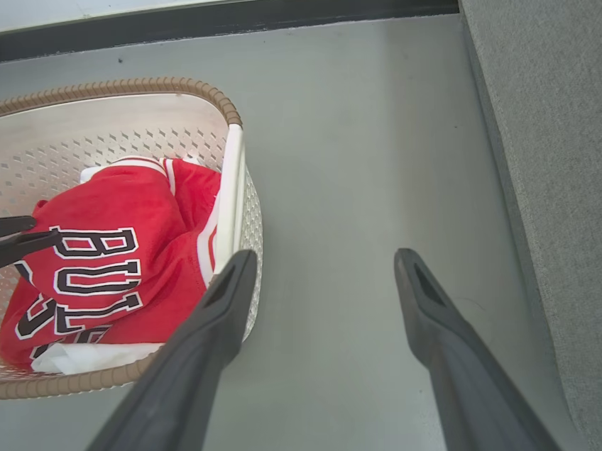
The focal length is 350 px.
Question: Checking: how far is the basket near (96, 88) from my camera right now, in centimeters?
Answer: ~30.3 centimeters.

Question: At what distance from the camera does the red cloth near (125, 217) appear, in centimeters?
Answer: ~29.4 centimeters.

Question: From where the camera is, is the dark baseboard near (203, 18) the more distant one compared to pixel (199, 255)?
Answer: Yes.

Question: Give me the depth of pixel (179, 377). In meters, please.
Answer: ~0.067 meters.

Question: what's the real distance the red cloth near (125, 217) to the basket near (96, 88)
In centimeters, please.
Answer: ~11.0 centimeters.

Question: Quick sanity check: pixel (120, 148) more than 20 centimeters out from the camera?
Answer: Yes.

